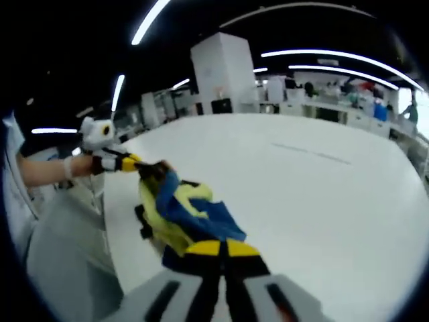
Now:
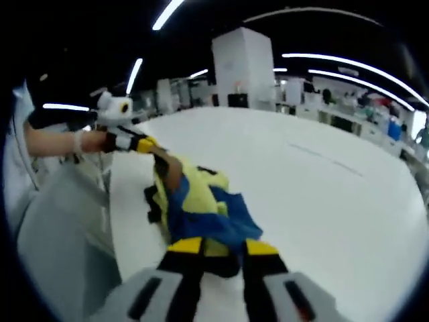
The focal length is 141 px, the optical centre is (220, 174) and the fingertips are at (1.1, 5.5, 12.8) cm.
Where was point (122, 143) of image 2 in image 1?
[107, 164]
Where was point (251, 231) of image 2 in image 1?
[235, 236]
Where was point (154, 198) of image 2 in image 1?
[143, 215]
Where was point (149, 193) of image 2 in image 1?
[140, 211]
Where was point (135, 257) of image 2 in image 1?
[134, 273]
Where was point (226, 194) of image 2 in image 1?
[208, 204]
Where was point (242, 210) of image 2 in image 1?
[225, 217]
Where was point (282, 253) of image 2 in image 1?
[266, 254]
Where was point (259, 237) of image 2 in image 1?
[242, 240]
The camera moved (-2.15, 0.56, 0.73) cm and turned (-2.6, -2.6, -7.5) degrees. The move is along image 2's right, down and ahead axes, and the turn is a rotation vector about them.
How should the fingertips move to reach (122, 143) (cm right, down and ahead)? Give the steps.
In image 1: (107, 164)
Lens distortion: too large to triangulate
Depth by eye ≈ 22.3 cm
Right of the camera ≈ -19.4 cm
Down from the camera ≈ -6.1 cm
From the fingertips = (right, down, depth) - fingertips = (-19.4, -6.1, 22.3) - (1.1, 5.5, 12.8) = (-20.5, -11.6, 9.5) cm
Is that point where the fingertips would close? no
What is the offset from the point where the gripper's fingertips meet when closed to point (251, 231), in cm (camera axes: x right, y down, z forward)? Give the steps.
In image 1: (235, 236)
Lens distortion: too large to triangulate
Depth by eye ≈ 16.3 cm
Right of the camera ≈ 3.9 cm
Down from the camera ≈ 7.2 cm
From the fingertips = (right, down, depth) - fingertips = (3.9, 7.2, 16.3) - (1.1, 5.5, 12.8) = (2.8, 1.7, 3.5) cm
Is that point where the fingertips would close? no
